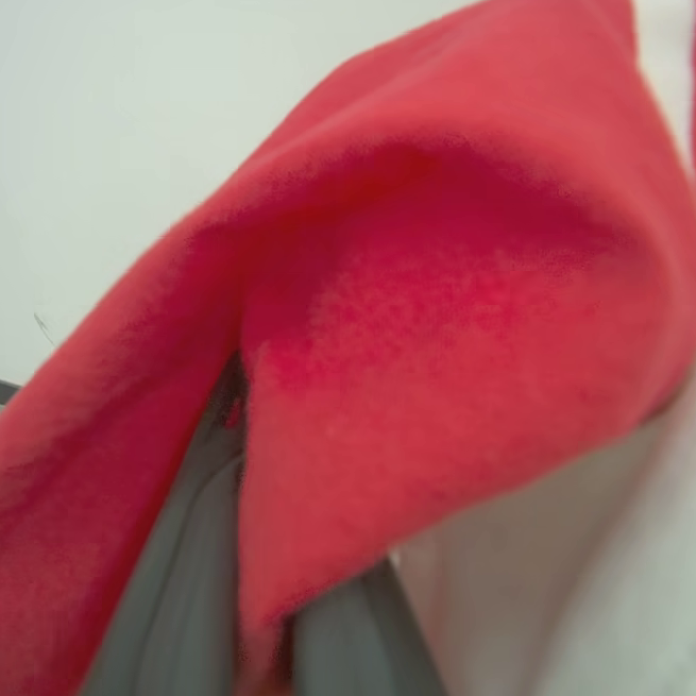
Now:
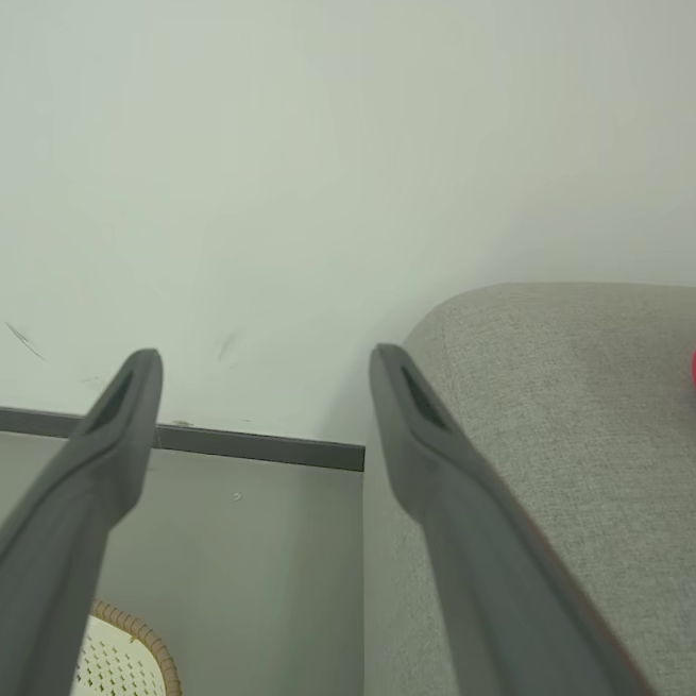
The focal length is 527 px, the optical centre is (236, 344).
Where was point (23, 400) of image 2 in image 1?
[27, 379]
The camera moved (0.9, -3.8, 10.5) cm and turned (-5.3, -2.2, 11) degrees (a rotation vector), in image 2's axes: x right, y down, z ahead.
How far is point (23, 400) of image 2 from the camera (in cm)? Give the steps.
Match in image 1: (27, 379)
Lens distortion: small
Corrected for the turn = (27, 379) rotated by (5.3, 2.2, -11) degrees = (57, 367)
Parallax in x = 57 - 23 = 34 px
Pixels from centre = 57 - 236 = -179 px
Depth = (focal length * move right - pixels from centre * move ahead) / parallax = (527 * 0.9 - (-179) * 10.5) / 34 = (474.3 - (-1879.5)) / 34 = 2353.8 / 34 = 69.2 cm
